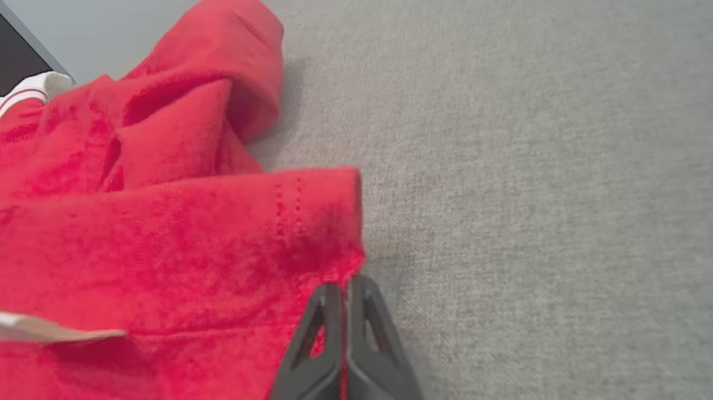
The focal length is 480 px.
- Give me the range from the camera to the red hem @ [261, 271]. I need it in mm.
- 114 mm
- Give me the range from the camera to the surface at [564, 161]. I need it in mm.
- 133 mm
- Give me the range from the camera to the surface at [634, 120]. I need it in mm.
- 134 mm
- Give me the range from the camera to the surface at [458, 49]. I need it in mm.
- 193 mm
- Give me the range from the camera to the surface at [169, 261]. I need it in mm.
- 119 mm
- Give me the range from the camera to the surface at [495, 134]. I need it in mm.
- 151 mm
